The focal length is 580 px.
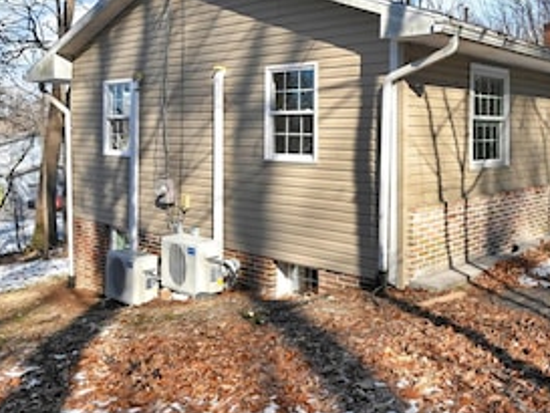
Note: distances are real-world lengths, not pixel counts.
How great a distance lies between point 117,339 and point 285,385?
7.49 feet

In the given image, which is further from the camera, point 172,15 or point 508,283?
point 172,15

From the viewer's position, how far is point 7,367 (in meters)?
5.77

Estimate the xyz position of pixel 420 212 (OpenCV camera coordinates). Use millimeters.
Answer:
(1708, 68, 6691)

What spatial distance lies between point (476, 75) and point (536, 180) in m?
2.51

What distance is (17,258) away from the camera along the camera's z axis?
15563 millimetres

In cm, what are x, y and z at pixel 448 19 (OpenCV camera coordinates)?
(174, -190, 552)

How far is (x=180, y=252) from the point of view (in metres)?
8.42

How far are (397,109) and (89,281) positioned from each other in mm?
8130

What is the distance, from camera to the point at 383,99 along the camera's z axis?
626 cm

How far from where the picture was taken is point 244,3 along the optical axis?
8020 millimetres

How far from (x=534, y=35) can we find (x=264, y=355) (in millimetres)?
29517

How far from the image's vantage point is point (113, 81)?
10953mm

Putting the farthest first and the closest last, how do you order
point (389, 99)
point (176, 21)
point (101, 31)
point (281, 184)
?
1. point (101, 31)
2. point (176, 21)
3. point (281, 184)
4. point (389, 99)

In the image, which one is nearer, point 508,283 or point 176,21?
point 508,283

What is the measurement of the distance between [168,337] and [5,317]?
11.2 ft

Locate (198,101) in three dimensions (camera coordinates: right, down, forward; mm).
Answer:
(-1068, -1606, 9076)

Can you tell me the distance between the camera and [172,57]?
31.3ft

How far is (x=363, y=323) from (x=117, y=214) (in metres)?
6.73

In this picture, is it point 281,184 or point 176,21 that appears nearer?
point 281,184

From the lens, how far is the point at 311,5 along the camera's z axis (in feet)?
23.0

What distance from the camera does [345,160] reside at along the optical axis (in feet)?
22.7

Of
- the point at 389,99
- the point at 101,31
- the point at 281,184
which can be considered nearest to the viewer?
the point at 389,99
